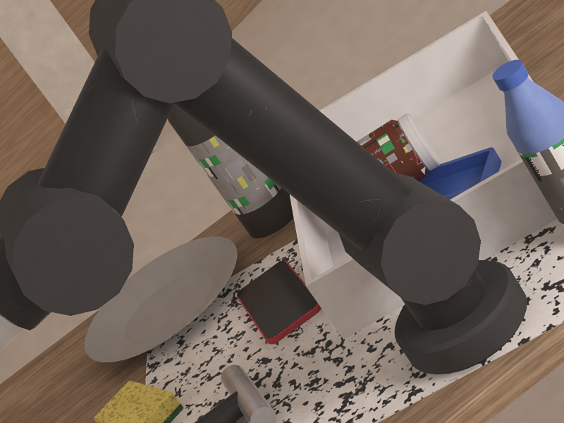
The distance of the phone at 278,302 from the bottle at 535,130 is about 1.4 feet.
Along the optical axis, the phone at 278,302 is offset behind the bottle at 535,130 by 1.0 feet.
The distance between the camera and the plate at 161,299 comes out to 5.8 feet.
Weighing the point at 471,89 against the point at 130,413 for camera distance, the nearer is the point at 130,413.
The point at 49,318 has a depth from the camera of 13.4 feet.
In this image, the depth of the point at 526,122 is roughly 4.2 feet.
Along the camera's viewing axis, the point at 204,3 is 3.7 feet out.
